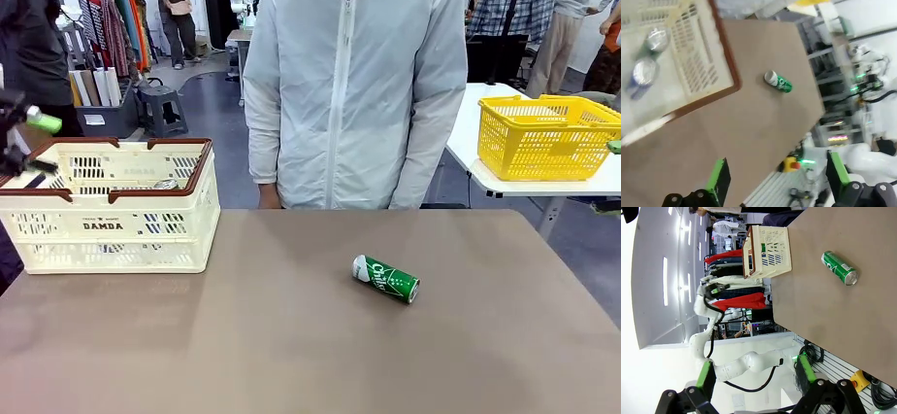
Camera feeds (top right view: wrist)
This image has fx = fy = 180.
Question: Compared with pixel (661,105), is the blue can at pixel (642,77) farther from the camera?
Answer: nope

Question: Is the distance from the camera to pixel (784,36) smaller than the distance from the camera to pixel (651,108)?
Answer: nope

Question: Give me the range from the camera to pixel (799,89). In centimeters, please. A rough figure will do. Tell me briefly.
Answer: 91 cm, roughly.

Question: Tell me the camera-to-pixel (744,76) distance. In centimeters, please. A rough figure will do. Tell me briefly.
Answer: Pixel (744,76) sits about 64 cm away.

